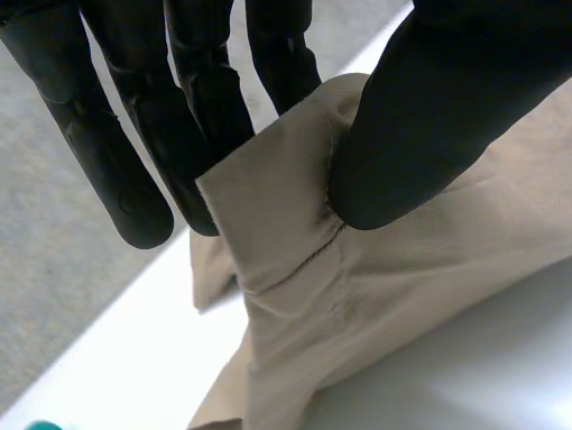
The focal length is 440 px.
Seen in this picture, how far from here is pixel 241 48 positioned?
0.746 m

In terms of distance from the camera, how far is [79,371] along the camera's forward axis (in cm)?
52.1

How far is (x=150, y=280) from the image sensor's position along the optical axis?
24.38 inches

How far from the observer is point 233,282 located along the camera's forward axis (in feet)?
1.428

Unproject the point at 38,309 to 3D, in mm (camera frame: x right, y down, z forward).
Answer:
(-357, 136, 608)

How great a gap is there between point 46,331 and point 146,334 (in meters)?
0.244

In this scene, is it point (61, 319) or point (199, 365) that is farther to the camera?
point (61, 319)

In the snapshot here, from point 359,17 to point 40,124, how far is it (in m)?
0.602

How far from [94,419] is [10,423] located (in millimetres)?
245

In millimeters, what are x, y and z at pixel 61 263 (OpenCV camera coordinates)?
(-328, 70, 621)

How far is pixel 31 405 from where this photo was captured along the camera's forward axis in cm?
53.8

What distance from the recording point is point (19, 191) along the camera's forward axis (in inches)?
23.23

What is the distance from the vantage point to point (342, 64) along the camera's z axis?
852 mm

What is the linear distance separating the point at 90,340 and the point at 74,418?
17.4 centimetres

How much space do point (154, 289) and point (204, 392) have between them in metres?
0.281

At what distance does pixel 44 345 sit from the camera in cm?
61.2

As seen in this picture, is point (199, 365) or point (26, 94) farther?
point (26, 94)

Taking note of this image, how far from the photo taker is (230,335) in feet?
1.187

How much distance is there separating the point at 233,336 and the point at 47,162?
42.3 centimetres

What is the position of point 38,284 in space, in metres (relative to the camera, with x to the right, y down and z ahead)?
(-0.355, 0.100, 0.606)
